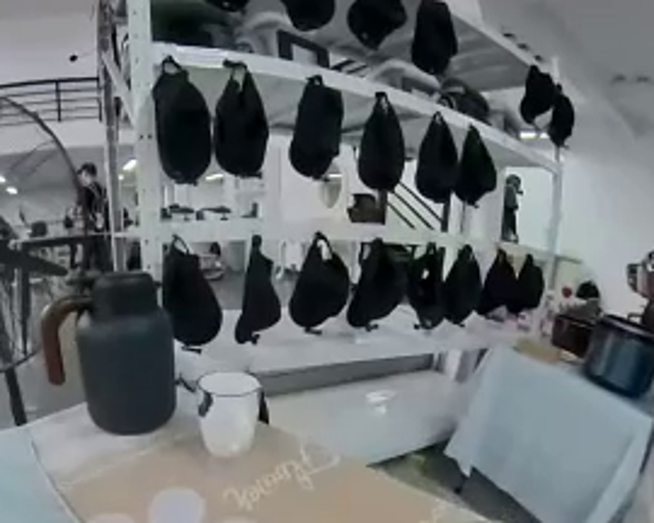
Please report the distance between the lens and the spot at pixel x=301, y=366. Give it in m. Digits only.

1.13

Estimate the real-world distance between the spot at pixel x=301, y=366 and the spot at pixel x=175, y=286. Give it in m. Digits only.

0.51

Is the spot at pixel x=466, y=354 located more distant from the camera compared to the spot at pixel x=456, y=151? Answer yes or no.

Yes.

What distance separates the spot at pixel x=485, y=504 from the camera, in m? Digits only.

1.43

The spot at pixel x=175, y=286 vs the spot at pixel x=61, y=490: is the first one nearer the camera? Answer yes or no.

No.

